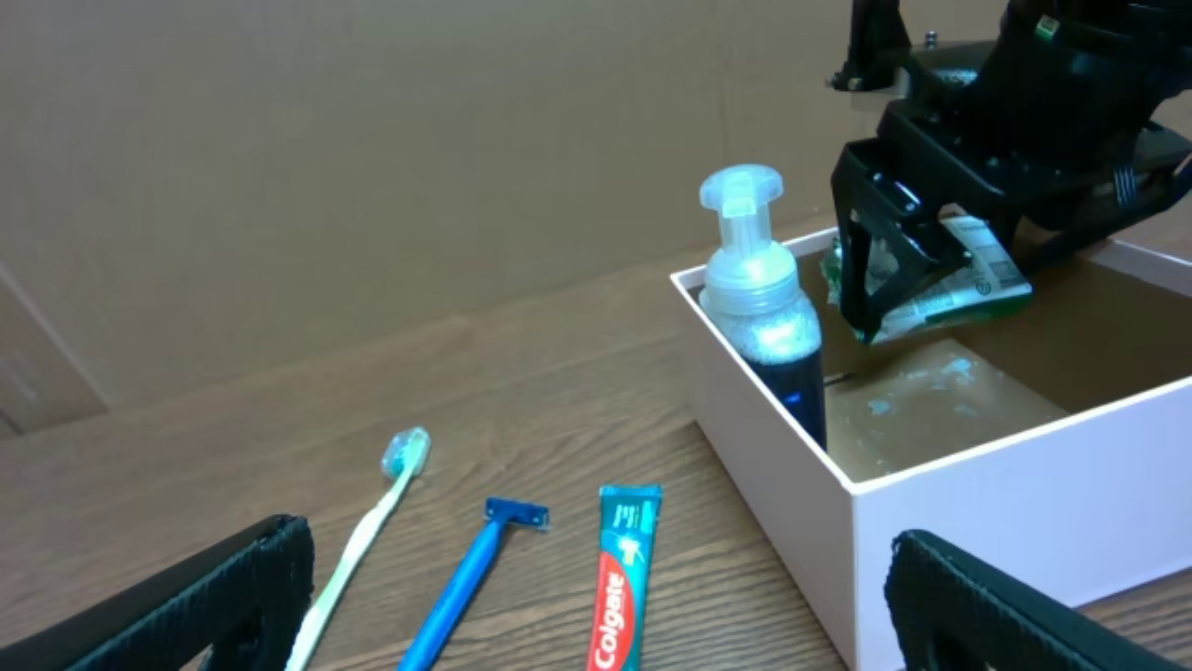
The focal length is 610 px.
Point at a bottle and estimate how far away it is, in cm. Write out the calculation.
Pixel: (755, 304)
Opposite edges: (715, 324), (809, 299)
Size in pixels = √((809 - 715)² + (324 - 299)²) = 97 px
True size ≈ 4.4 cm
Distance = focal length · true size / size in pixels = 610 · 4.4 / 97 = 27.7 cm
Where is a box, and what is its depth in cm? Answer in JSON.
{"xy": [1062, 500], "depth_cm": 20.5}
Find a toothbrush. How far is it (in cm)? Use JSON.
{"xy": [403, 459], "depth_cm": 41.0}
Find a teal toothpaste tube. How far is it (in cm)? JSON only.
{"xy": [630, 504], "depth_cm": 33.1}
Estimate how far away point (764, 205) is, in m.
0.260
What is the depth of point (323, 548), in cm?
36.7
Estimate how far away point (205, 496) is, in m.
0.442
